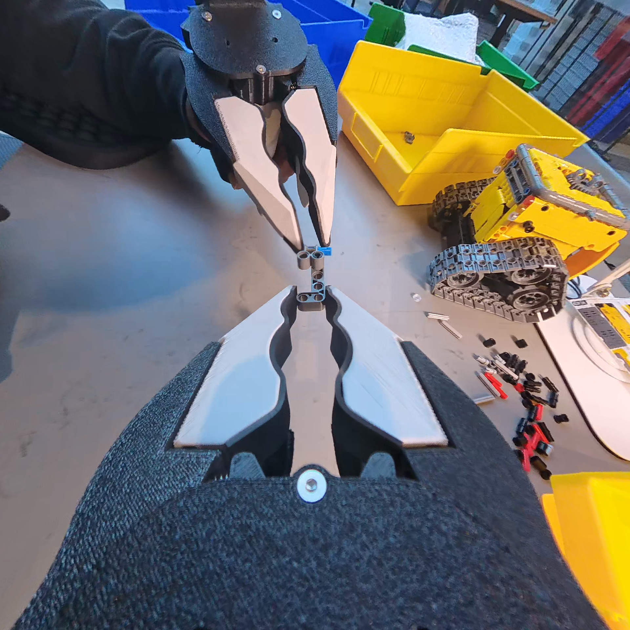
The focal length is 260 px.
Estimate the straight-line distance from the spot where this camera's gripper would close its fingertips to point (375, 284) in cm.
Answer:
13.9

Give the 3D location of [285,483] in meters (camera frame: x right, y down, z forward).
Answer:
(-0.006, 0.033, 0.052)

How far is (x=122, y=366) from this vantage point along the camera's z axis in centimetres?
18.0

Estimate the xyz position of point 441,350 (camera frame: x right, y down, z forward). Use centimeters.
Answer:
(12.0, 3.4, 25.2)

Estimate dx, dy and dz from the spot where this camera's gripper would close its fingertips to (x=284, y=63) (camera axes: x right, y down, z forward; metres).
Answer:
(-0.019, -0.145, 0.014)

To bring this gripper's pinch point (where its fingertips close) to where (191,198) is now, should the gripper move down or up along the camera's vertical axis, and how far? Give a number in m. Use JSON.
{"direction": "up", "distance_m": 0.106}

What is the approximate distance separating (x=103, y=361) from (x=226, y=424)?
165mm

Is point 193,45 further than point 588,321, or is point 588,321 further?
point 588,321

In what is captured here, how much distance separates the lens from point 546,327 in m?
0.297

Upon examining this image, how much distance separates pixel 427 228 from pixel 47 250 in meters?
0.390

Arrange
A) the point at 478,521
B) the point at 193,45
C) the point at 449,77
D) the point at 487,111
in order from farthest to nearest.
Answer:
the point at 487,111
the point at 449,77
the point at 193,45
the point at 478,521

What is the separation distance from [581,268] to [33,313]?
0.467 meters

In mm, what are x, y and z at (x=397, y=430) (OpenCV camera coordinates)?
(21, 29, 66)

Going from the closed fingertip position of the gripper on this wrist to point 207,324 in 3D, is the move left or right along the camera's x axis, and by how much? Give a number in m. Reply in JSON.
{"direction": "left", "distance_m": 0.085}

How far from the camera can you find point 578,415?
250 mm

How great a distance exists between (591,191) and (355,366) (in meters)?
0.298

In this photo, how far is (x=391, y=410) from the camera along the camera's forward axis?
71 millimetres

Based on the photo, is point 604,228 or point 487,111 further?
point 487,111

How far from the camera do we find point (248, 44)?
16.3 centimetres

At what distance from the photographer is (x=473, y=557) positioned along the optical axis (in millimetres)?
43

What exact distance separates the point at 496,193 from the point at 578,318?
0.609 feet

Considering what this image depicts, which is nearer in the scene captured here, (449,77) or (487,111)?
(449,77)

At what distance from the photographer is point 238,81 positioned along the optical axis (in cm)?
16.5

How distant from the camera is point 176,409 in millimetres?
70

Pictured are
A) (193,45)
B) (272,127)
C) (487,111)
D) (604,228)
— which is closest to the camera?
(193,45)

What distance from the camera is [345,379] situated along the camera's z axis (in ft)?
0.262

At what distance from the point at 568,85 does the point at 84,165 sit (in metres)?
5.779
